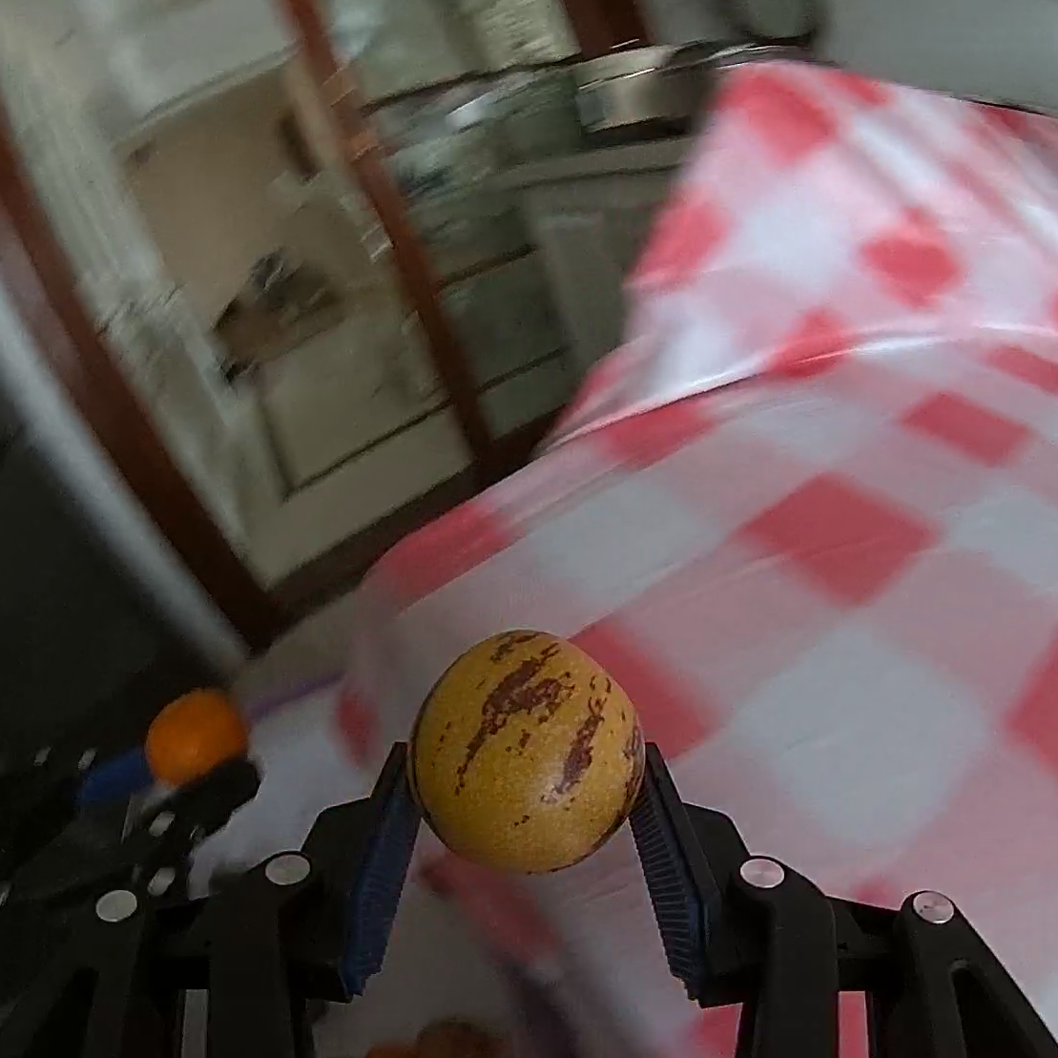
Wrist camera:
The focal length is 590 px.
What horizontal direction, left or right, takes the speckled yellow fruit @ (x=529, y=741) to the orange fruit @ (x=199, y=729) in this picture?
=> Left
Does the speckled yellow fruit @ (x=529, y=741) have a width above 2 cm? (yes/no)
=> Yes
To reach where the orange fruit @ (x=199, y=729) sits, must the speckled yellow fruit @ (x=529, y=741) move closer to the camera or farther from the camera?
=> Farther
